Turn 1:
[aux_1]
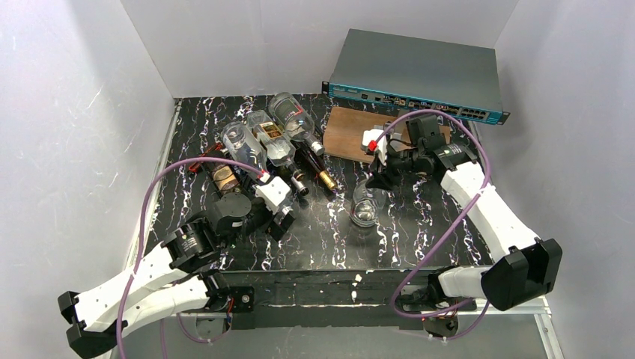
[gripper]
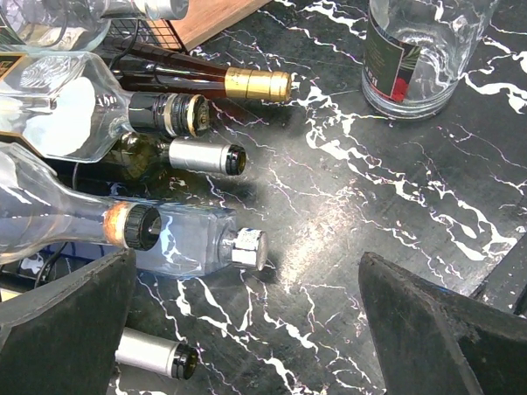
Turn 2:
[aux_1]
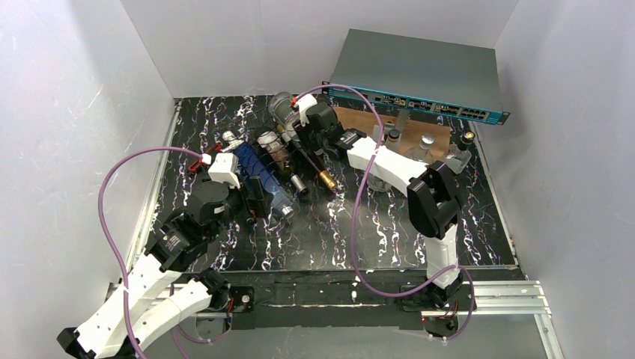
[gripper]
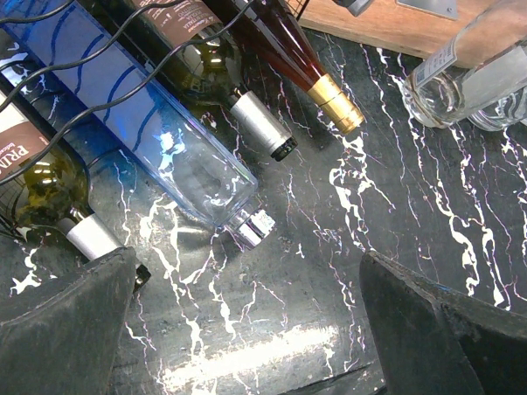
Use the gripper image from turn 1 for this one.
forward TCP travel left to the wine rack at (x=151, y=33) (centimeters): 39.6
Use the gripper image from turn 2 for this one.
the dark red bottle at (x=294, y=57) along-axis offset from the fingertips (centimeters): 29.0
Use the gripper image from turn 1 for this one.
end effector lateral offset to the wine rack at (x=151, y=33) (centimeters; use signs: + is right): -12.5
